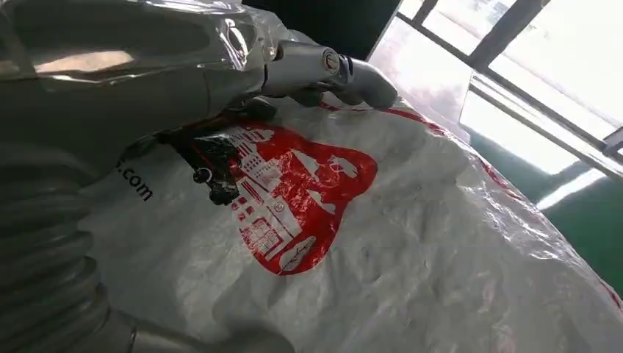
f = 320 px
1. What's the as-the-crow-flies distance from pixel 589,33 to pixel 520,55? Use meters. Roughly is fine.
0.3 m.
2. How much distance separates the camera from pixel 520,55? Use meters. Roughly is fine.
2.1 m.
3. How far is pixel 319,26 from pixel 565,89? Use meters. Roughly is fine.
2.4 m.
